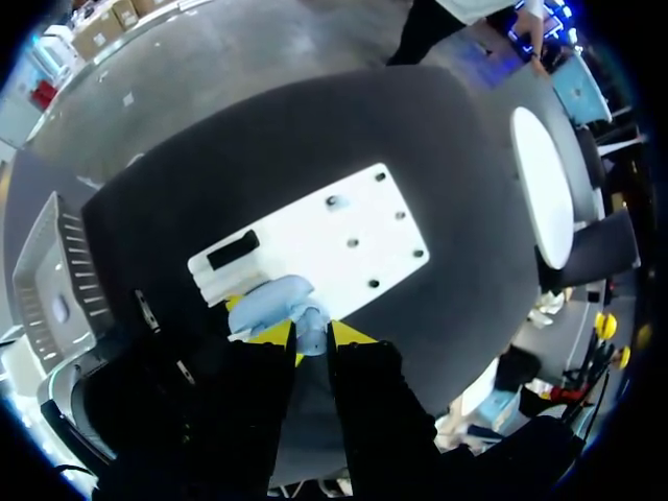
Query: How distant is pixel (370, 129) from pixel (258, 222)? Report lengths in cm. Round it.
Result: About 21 cm
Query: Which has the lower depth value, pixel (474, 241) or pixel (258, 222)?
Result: Pixel (258, 222)
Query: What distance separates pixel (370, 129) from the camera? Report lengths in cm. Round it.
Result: About 30 cm
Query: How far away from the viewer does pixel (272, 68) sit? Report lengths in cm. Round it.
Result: About 103 cm
